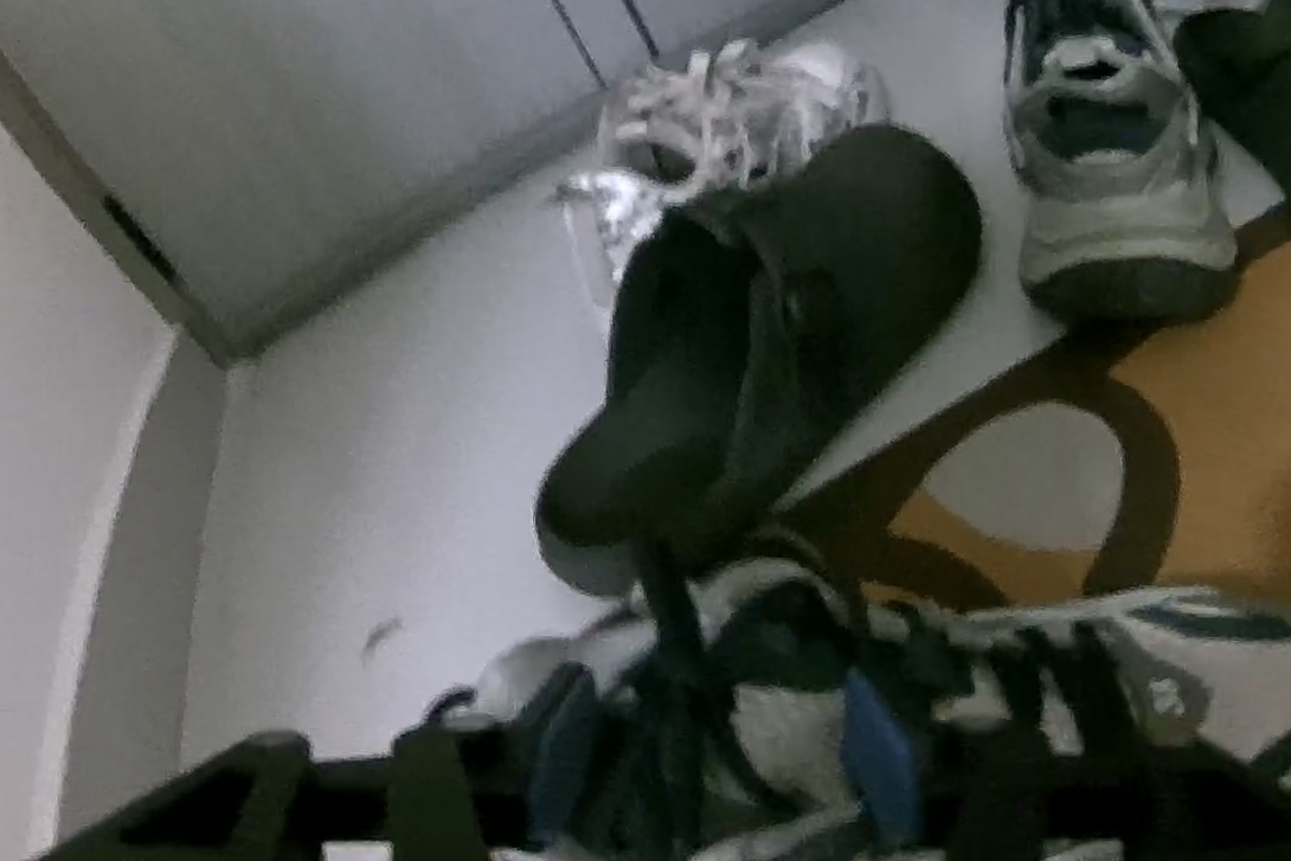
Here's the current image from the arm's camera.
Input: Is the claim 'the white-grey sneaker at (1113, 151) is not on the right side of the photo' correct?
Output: No
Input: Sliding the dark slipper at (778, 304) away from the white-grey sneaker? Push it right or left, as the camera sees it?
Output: Left
